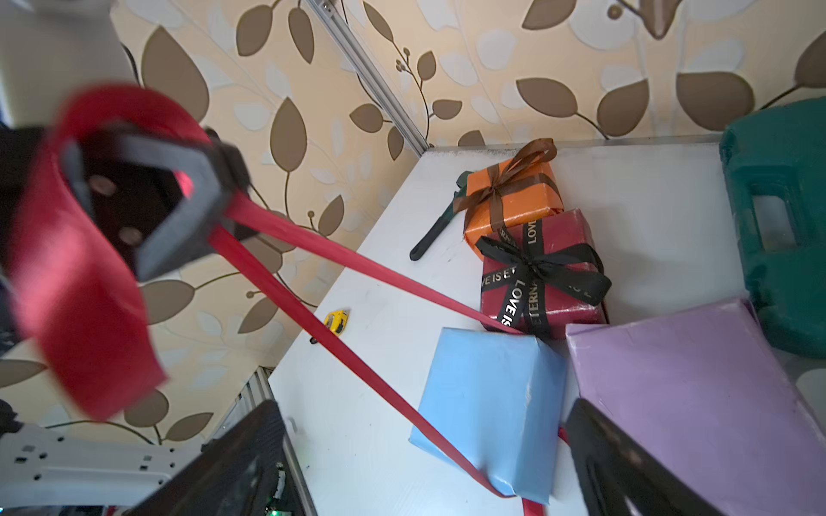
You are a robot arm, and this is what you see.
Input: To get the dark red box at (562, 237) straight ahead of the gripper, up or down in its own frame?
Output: down
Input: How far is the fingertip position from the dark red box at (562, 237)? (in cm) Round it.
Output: 32 centimeters
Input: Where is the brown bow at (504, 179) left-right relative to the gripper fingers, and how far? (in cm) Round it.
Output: 13 centimeters to the right
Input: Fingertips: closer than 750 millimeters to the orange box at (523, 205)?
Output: yep
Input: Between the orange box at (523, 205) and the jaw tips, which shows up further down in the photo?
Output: the jaw tips
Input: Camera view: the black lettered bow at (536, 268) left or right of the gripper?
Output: right
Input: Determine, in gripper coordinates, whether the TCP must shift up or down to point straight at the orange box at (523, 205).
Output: down
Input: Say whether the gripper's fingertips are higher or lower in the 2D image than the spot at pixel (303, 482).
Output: higher
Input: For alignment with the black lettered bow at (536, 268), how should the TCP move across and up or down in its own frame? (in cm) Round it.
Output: 14 centimeters to the right and 8 centimeters down
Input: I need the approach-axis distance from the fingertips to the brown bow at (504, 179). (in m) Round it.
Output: 0.40 meters
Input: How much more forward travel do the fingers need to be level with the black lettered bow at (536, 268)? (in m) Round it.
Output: 0.24 meters
